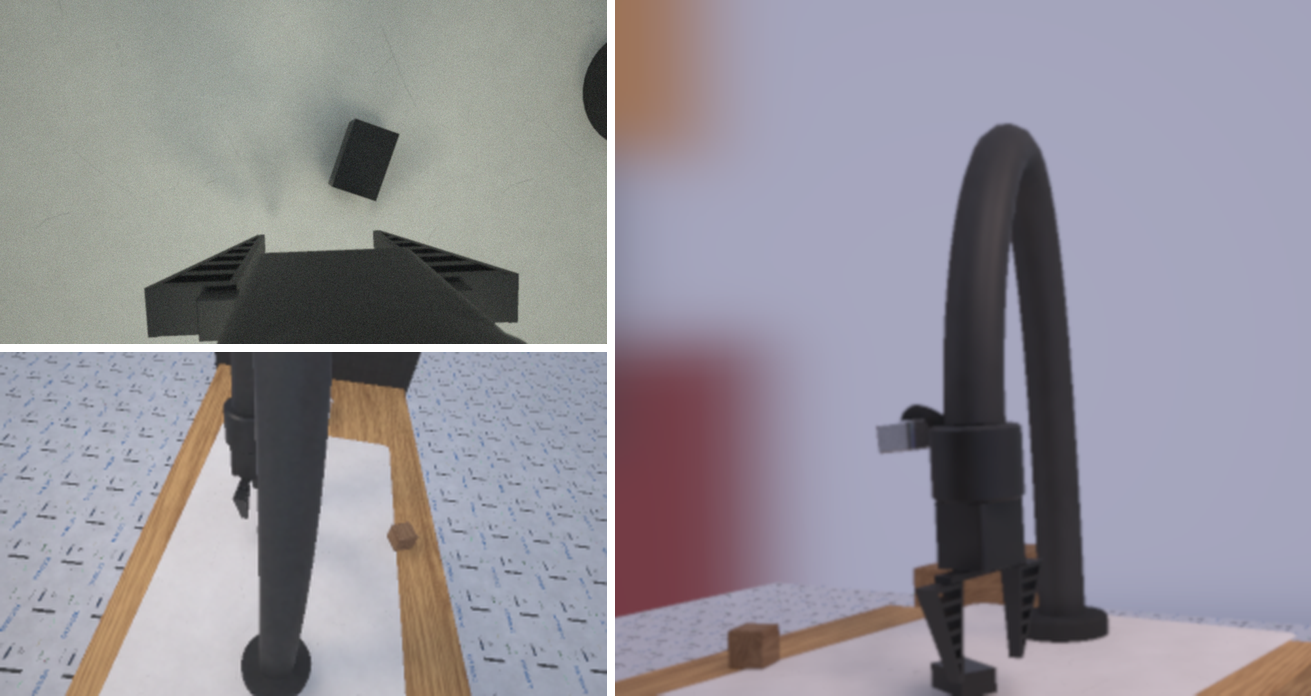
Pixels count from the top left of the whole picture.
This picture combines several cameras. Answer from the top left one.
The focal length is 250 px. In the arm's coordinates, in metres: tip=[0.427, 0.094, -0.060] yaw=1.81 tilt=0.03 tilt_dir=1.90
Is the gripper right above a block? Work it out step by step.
Block: pixel (363, 159)
Where the gripper would land: (315, 227)
Error right in the image ≈ 0.032 m
Error up in the image ≈ 0.051 m
Image right, in the arm's axes = (cos(yaw), sin(yaw)) = (cos(1.81), sin(1.81)) = (-0.237, 0.972)
Image up, in the arm's axes = (-sin(yaw), cos(yaw)) = (-0.972, -0.237)
Move = error right × image right + error up × image up = 0.032 × (-0.237, 0.972) + 0.051 × (-0.972, -0.237) = (-0.057, 0.019) m
New position = tip + move = (0.427, 0.094) + (-0.057, 0.019) = (0.370, 0.113) m
Length of the move = √((-0.057)² + 0.019²) = 0.060 m
Lined up (within 0.02 m)? 0.060 ≥ 0.02, so no
